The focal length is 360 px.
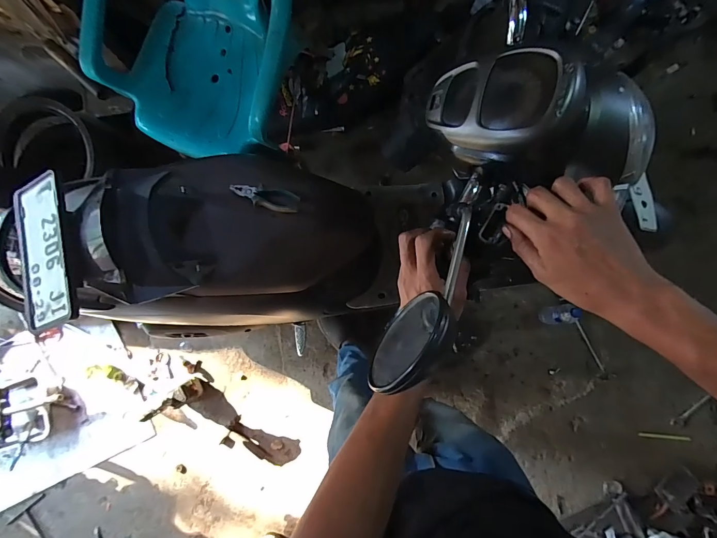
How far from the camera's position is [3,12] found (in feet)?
3.15

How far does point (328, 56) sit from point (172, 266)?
1061 millimetres

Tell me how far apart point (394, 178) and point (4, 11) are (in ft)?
4.06

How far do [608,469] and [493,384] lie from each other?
48.5 centimetres

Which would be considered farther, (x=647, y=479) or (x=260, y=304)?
(x=647, y=479)

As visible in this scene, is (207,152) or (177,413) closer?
(207,152)

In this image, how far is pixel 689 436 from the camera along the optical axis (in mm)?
1279

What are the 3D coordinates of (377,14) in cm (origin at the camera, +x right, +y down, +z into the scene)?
(7.5, -101.0, 141.2)

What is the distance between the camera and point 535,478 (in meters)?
1.29

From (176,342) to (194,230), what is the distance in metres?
0.98

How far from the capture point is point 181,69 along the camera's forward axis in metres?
1.13

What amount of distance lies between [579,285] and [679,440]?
1462 millimetres

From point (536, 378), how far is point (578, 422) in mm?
210

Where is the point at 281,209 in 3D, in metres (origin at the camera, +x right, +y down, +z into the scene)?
(-0.163, -0.127, 0.758)

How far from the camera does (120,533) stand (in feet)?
4.86

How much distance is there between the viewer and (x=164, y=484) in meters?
1.50

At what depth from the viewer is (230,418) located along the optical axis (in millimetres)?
1502

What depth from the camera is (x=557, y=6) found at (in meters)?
0.46

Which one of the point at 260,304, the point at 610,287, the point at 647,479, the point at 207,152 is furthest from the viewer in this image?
the point at 647,479

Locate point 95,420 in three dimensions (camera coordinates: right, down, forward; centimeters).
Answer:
(-112.8, 64.8, 152.4)

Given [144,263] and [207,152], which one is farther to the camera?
[207,152]

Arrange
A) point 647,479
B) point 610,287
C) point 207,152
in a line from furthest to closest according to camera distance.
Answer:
point 647,479
point 207,152
point 610,287

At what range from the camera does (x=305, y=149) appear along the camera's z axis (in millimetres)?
1509
